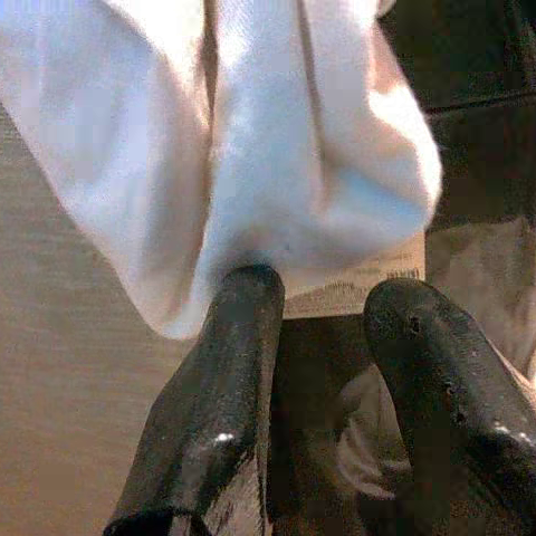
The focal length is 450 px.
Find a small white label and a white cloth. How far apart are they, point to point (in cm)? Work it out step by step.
Small white label: pixel (342, 296), depth ≈ 12.7 cm
White cloth: pixel (211, 136), depth ≈ 8.9 cm
Gap in the image plane ≈ 4.6 cm
Depth gap = 12.7 − 8.9 = 3.8 cm
Distance = √(gap in the image plane² + depth gap²) = √(4.6² + 3.8²) = 6.0 cm
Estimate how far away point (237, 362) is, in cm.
6.5
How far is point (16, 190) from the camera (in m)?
0.133
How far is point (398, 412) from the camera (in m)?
0.089
